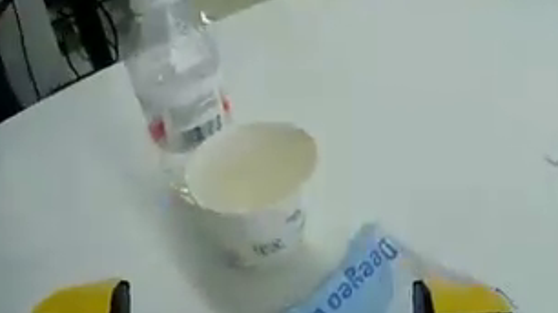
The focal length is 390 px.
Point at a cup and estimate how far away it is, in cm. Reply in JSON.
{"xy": [247, 177], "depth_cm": 20.6}
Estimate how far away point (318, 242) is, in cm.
26.0
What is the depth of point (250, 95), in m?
0.400
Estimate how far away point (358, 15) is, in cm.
52.8
